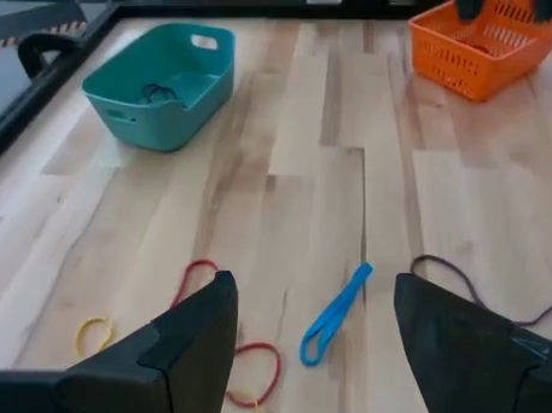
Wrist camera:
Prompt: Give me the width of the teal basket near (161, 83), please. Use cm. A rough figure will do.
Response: 16 centimeters

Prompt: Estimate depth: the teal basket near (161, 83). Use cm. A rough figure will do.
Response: 45 centimeters

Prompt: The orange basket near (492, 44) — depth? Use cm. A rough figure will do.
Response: 48 centimeters

